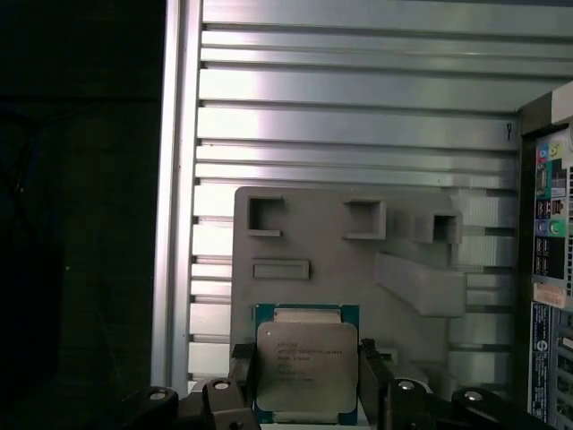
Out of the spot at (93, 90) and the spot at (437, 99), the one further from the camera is the spot at (93, 90).
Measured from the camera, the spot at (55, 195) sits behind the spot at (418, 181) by 83.0 centimeters.
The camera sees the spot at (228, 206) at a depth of 36.3 centimeters.
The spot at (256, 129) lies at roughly 36.3 centimeters from the camera.
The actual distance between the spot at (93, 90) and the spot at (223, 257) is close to 110.4 centimeters.
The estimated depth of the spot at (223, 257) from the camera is 36.2 centimeters.
